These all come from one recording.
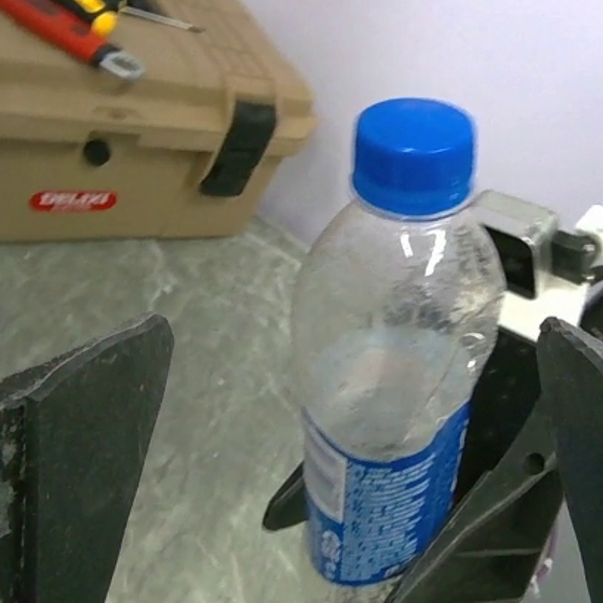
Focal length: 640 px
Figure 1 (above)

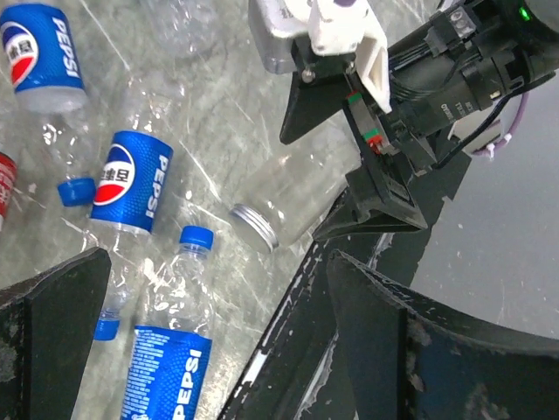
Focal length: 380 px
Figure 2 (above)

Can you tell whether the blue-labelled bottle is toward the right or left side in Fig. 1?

right

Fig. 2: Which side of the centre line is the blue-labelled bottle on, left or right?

left

